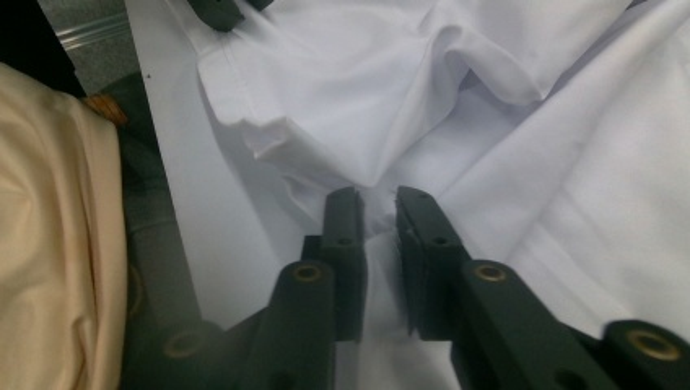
Q: Looking at this photo, what's the depth of the surface at (111, 121)? Roughly is fine.
A: Approximately 26 centimeters.
Q: How far back from the lens is the surface at (479, 125)? Roughly is fine.
A: Looks like 13 centimeters.
Q: Quick one: depth of the surface at (213, 171)? Roughly is fine.
A: About 11 centimeters.
Q: Camera distance of the surface at (327, 137)? Roughly is fine.
A: I'd estimate 12 centimeters.
Q: what depth is the surface at (451, 160) at
Roughly is fine.
A: I'd say 13 centimeters.
Q: How distant is the surface at (479, 125) from the surface at (406, 242)? Roughly is fine.
A: Straight line: 7 centimeters.
Q: Would you say the surface at (292, 228) lies more than 21 centimeters from where the camera is? Return a boolean.
A: False
Q: Work out how far the surface at (213, 171) is from the surface at (111, 121). Roughly is fine.
A: roughly 21 centimeters
